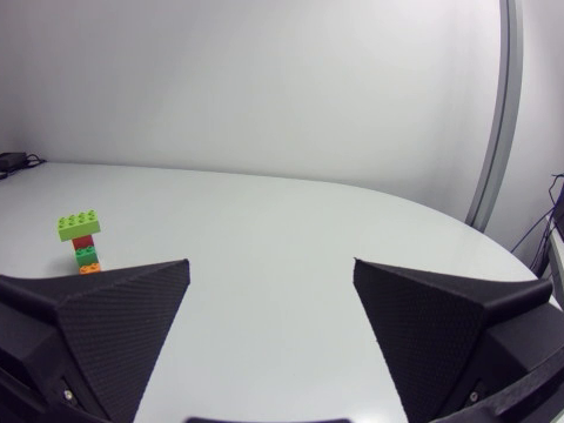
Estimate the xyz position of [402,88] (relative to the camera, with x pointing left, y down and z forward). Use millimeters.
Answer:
(-354, -353, 665)

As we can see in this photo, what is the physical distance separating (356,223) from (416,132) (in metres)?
0.402

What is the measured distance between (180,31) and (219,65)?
167mm

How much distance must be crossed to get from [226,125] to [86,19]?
2.181 feet

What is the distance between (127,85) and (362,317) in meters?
0.863

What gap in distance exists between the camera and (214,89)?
68.3 cm

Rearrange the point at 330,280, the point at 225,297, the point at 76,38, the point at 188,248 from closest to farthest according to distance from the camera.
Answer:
the point at 225,297 → the point at 330,280 → the point at 188,248 → the point at 76,38

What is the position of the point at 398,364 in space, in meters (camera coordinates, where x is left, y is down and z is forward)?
(-0.038, 0.051, 0.071)

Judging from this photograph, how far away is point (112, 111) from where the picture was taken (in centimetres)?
70.3

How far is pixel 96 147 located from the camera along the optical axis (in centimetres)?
75.8

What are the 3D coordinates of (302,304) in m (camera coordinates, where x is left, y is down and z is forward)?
(-0.028, 0.125, 0.343)

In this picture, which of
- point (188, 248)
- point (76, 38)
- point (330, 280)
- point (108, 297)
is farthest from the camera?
point (76, 38)

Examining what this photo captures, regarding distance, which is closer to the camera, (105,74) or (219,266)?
(219,266)

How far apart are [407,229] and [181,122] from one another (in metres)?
0.678

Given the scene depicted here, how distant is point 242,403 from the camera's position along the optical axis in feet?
0.682

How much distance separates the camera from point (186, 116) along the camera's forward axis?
0.719 m

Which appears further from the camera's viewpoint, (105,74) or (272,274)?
(105,74)

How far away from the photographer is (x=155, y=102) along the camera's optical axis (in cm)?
69.7

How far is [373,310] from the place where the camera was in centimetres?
9.3

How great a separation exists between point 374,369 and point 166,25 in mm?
906

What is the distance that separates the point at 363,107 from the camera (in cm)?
69.9

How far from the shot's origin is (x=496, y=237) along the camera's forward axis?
74.2 cm

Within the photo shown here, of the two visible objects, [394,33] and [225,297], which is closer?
[225,297]
